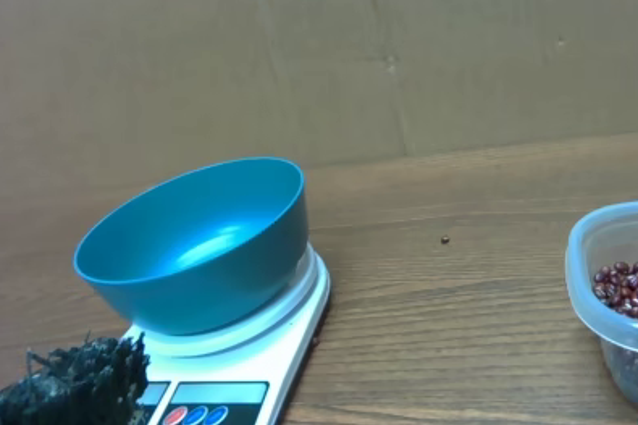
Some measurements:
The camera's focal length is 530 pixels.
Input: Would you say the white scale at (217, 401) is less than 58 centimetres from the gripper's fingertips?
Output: yes
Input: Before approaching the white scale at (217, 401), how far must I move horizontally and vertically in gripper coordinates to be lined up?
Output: left by 11.4 centimetres; down by 19.1 centimetres
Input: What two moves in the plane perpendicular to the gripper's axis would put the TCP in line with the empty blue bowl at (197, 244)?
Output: left by 17.5 centimetres; down by 17.1 centimetres
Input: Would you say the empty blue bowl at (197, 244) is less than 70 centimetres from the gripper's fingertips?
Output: yes
